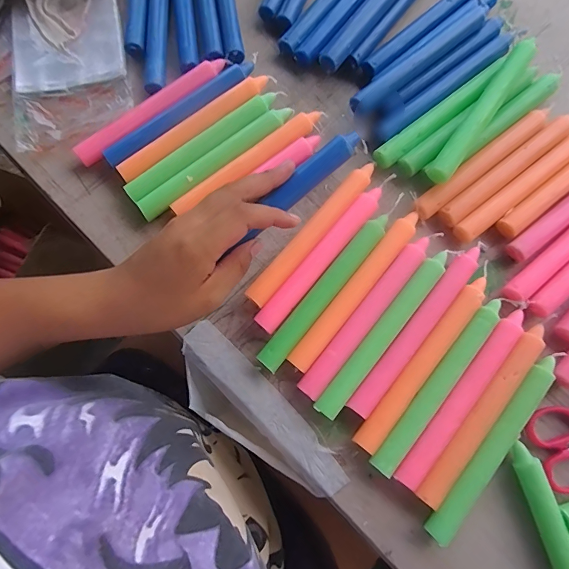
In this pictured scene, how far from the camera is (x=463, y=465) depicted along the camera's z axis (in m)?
0.303

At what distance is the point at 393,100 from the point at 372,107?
0.021m

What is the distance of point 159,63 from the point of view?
37.5cm

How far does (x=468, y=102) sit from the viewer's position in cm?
36.7

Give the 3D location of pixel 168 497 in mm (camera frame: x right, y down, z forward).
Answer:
(-74, 136, 255)

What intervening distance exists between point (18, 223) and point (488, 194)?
3.423ft

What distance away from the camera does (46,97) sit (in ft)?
1.228

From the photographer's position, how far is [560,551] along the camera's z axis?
28.6cm

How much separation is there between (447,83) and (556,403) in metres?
0.298

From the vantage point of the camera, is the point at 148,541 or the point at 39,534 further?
the point at 148,541

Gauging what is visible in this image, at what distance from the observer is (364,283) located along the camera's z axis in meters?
0.333

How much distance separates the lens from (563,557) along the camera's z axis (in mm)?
285

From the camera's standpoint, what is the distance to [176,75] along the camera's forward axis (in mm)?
372

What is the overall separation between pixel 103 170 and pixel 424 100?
30.4cm

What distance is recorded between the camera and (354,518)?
0.311 meters

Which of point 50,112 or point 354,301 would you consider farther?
point 50,112

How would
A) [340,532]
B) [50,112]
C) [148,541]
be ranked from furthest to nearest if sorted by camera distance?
[340,532], [50,112], [148,541]

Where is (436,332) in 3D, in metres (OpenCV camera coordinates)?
(0.123, 0.039, 0.325)

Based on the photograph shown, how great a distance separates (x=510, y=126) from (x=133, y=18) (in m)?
0.371

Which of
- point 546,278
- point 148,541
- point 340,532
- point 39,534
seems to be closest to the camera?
point 39,534

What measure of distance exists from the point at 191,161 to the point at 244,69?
0.104m

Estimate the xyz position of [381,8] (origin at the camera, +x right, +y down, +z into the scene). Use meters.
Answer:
(0.091, -0.258, 0.375)

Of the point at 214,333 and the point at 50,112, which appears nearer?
the point at 214,333
